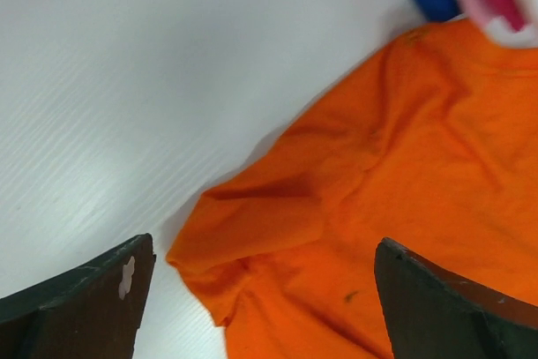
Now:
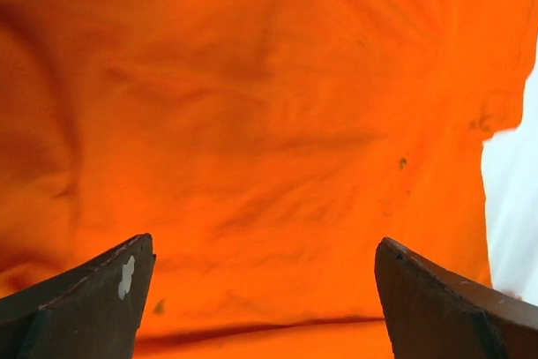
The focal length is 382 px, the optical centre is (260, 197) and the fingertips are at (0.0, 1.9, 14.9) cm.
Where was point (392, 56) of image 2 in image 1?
out of view
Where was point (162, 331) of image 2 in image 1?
[337, 318]
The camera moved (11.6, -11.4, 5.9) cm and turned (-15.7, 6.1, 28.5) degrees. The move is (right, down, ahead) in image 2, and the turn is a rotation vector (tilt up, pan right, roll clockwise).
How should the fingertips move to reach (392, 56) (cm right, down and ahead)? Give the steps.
Same point in image 1: out of view, so can't triangulate
Estimated depth ≈ 28.0 cm
Right of the camera ≈ 9.7 cm
Down from the camera ≈ -10.5 cm
From the fingertips = (right, down, depth) - fingertips = (9.7, -10.5, 28.0) - (0.0, 1.9, 14.9) = (9.7, -12.4, 13.1) cm
Between the fingers? no
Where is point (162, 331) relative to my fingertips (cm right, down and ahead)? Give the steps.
Same point in image 1: (337, 318)
Lens distortion: small
Corrected for the turn = (337, 318) rotated by (15.7, -6.1, -28.5) degrees = (316, 174)
Disparity in y = 174 - 331 = -157 px
Pixels from centre = 174 - 197 = -23 px
Depth = (focal length · move down - pixels from centre · move ahead) / disparity = (382 · (-11.4) - (-23) · 5.9) / (-157) = (-4354.8 - (-135.7)) / (-157) = -4219.1 / (-157) = 26.9 cm
Right of the camera = (x - centre x) · depth / focal length = (162 - 260) · 26.9 / 382 = -6.9 cm
Down from the camera = (y - centre y) · depth / focal length = (331 - 197) · 26.9 / 382 = 9.4 cm
From the fingertips = (right, down, depth) - fingertips = (-6.9, 9.4, 26.9) - (0.0, 1.9, 14.9) = (-6.9, 7.5, 12.0) cm
Between the fingers? no
